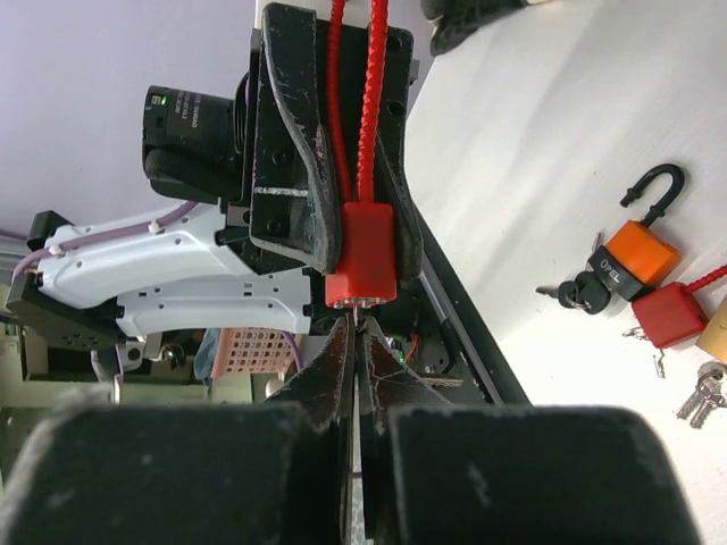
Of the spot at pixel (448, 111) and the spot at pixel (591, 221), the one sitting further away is the spot at pixel (448, 111).
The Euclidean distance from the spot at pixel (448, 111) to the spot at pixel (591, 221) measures 0.282 m.
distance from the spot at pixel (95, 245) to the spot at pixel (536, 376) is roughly 0.390 m
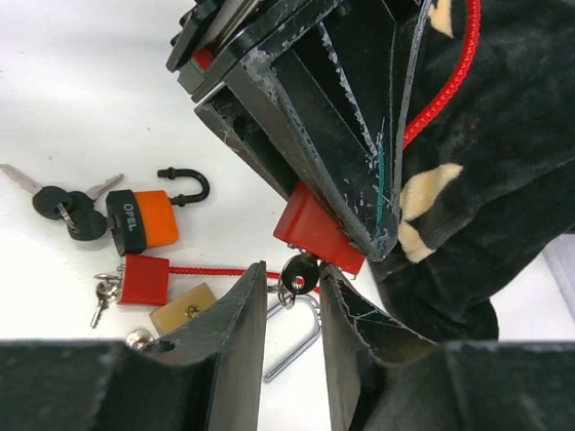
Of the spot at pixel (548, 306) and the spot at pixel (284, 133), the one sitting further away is the spot at pixel (548, 306).
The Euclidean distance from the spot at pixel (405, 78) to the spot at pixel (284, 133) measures 0.048 m.
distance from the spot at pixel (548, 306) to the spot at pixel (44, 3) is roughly 0.661 m
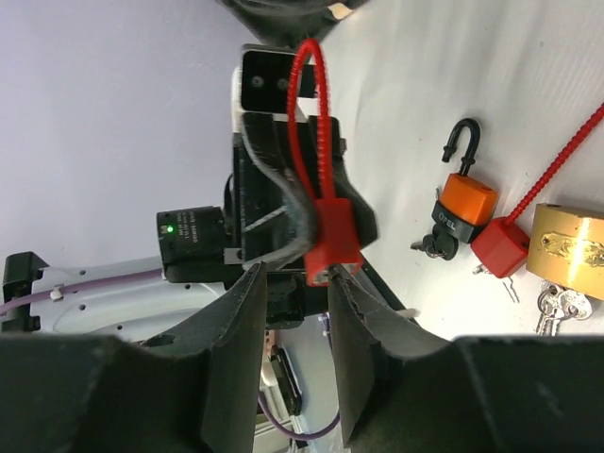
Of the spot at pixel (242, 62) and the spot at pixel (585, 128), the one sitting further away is the spot at pixel (242, 62).
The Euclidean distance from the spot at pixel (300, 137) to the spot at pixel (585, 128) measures 0.164 m.
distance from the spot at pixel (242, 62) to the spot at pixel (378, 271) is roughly 0.295 m
